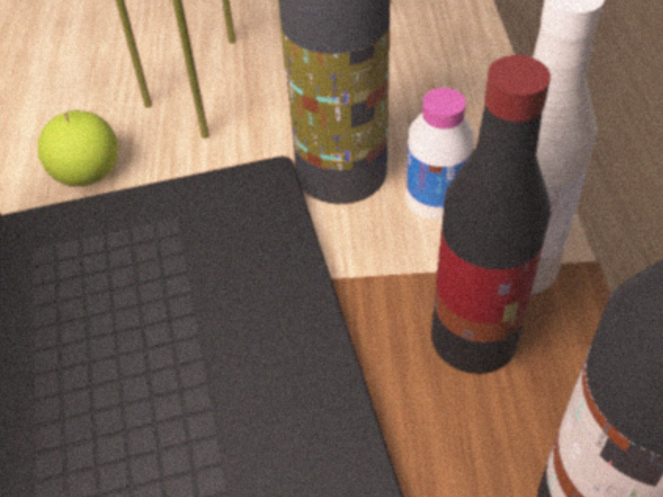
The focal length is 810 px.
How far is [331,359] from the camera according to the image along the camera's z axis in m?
0.548

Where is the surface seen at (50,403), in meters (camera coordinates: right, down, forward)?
(-0.183, 0.101, 0.534)

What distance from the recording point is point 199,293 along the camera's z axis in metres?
0.586

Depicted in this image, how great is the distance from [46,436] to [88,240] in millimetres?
160

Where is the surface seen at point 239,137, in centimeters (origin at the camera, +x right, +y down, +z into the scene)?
(-8.1, -9.7, 70.6)

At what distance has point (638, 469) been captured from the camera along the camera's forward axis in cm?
36.8

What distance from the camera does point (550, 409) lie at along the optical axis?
53.3cm

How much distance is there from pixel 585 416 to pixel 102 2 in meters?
0.674

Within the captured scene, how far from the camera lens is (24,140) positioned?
0.714 meters

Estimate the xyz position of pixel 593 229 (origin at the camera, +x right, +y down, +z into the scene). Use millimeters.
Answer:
(471, -34, 1469)

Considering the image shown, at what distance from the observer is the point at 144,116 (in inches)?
28.64

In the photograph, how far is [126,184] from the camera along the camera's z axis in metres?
0.675

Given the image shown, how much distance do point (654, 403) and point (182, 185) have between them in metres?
0.424

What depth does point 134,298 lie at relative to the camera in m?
0.584

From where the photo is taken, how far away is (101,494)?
49.6 cm
